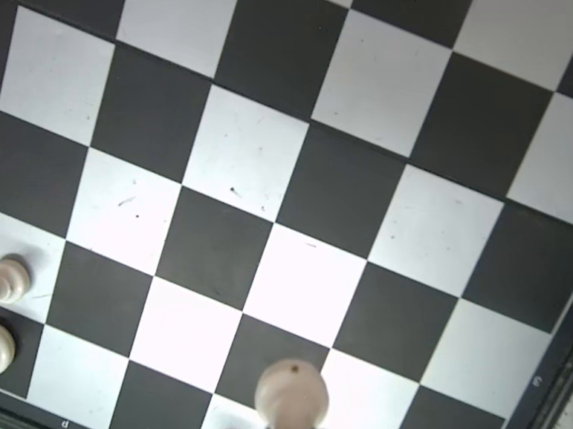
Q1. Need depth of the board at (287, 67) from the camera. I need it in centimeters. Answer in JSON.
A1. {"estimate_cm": 16.6}

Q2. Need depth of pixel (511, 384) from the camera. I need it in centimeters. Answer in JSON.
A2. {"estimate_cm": 19.0}

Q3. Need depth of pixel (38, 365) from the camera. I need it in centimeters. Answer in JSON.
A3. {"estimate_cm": 20.7}

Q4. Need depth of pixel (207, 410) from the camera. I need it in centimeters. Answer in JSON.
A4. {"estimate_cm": 20.5}

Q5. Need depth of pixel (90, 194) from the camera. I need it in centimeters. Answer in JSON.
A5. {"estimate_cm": 18.5}

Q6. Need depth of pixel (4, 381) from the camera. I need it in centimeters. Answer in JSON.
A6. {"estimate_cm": 21.1}

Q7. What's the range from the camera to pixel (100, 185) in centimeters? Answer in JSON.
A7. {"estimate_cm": 18.3}

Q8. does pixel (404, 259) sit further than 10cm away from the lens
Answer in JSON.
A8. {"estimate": true}

